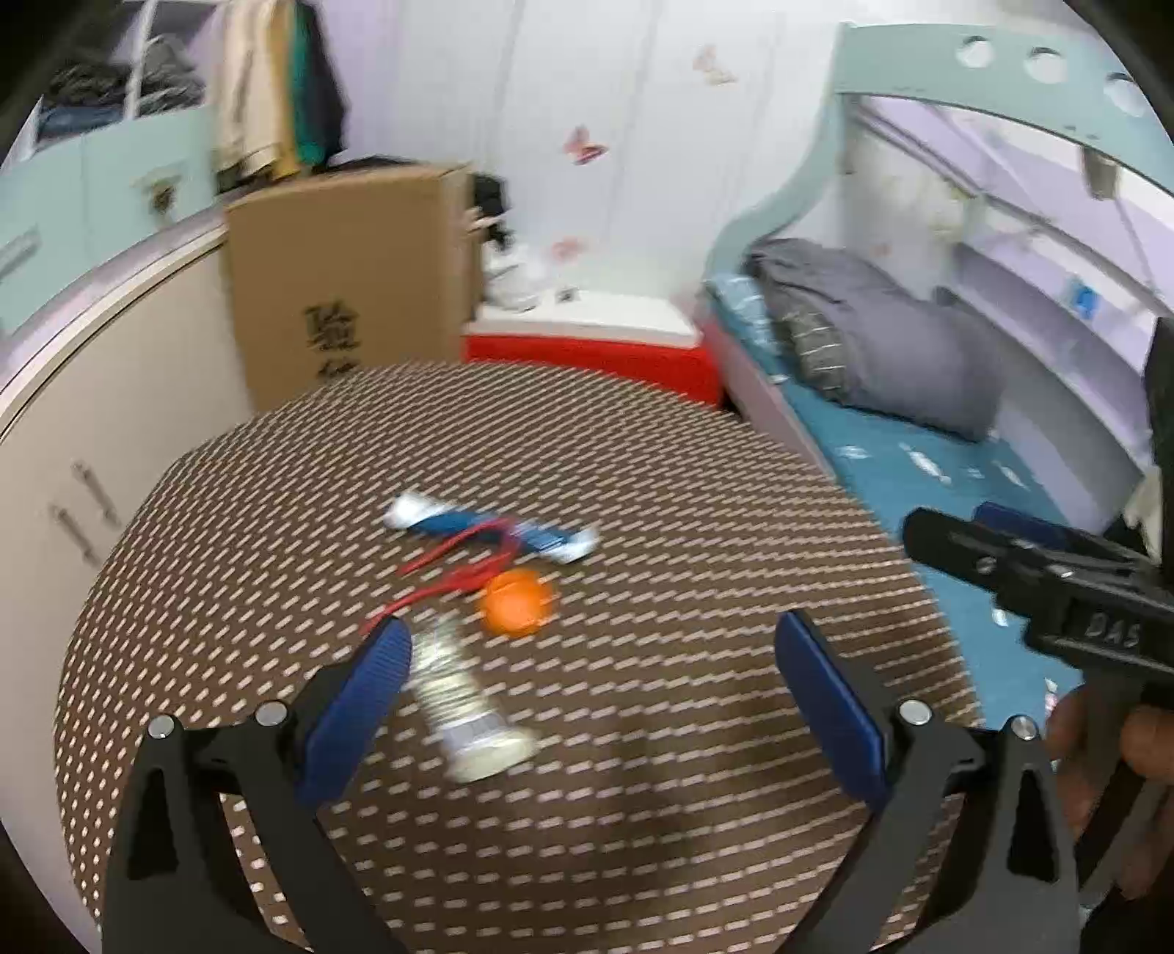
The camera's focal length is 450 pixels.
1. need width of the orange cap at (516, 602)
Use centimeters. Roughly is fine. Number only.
4
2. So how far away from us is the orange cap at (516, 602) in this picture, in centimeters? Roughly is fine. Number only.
20
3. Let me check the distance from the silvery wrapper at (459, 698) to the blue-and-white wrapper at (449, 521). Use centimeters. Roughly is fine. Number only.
9
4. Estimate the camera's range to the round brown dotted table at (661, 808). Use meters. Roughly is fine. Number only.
0.15
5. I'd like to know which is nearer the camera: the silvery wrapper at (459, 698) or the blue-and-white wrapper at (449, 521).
silvery wrapper
